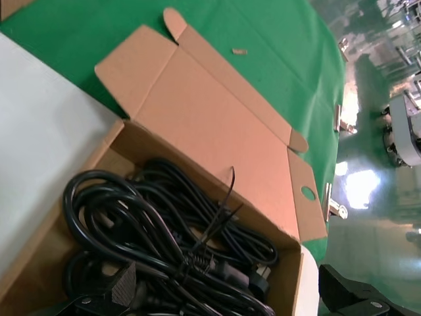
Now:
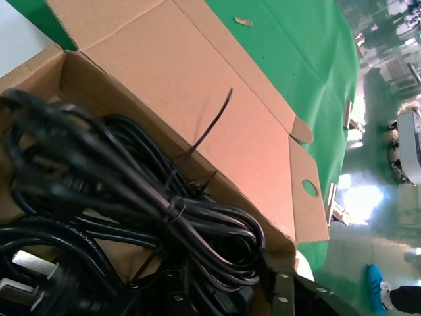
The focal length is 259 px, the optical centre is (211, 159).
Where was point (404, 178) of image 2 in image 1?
[400, 161]
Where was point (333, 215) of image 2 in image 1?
[330, 211]
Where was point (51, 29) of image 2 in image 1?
[97, 93]
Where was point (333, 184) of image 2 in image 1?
[329, 183]
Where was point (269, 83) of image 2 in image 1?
[266, 103]
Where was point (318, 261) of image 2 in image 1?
[320, 252]
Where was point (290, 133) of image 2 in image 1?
[288, 145]
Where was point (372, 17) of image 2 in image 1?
[357, 4]
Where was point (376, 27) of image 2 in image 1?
[362, 13]
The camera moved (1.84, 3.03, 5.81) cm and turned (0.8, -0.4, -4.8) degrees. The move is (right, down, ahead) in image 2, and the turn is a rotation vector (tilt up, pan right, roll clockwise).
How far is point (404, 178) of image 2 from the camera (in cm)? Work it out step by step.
In image 1: (400, 161)
Lens distortion: small
Corrected for the turn = (400, 161) rotated by (-0.8, 0.4, 4.8) degrees = (402, 181)
Parallax in y = 181 - 178 = 3 px, too small to triangulate
Estimated depth ≈ 290.9 cm
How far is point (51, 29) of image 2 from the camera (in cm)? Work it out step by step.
In image 1: (97, 93)
Lens distortion: small
Corrected for the turn = (97, 93) rotated by (-0.8, 0.4, 4.8) degrees = (105, 88)
Parallax in y = 88 - 29 = 59 px
Pixels from centre = 88 - 159 = -71 px
Depth = (focal length × move down - pixels from centre × move ahead) / parallax = (259 × 3.03 - (-71) × 5.81) / 59 = (784.77 - (-412.51)) / 59 = 1197.28 / 59 = 20.3 cm
